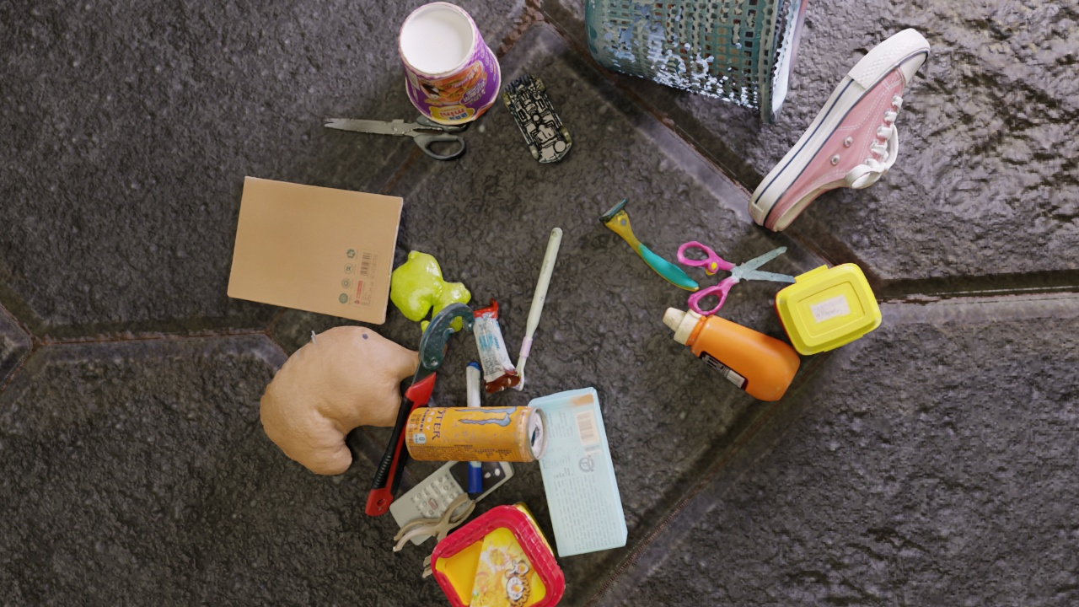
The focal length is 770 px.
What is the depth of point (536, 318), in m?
0.866
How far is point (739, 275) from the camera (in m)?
0.827
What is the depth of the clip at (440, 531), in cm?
86.3
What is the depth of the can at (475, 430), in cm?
82.8
